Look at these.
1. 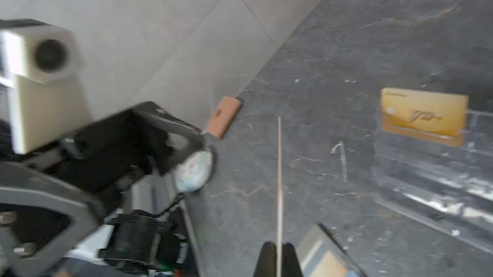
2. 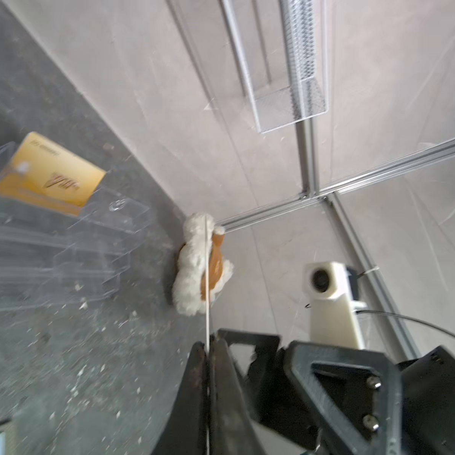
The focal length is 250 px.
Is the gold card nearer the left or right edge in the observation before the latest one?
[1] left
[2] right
2
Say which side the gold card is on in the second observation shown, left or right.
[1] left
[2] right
1
